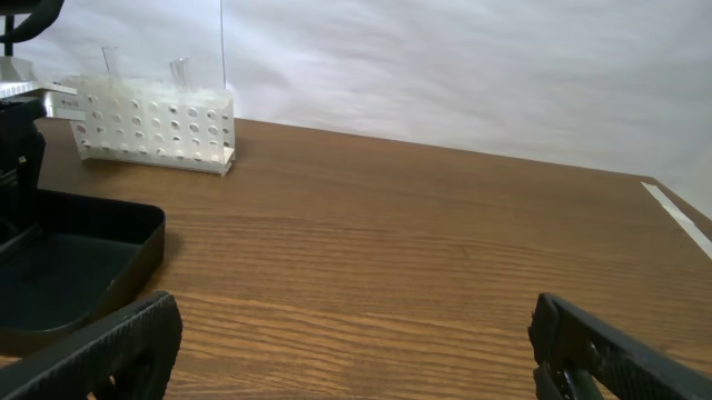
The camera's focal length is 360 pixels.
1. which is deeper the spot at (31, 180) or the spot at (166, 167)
the spot at (166, 167)
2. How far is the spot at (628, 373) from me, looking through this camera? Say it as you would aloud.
six centimetres
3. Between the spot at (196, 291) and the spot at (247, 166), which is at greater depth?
the spot at (247, 166)
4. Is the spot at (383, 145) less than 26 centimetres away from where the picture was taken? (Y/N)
N
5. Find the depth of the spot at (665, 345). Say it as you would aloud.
thirty-three centimetres
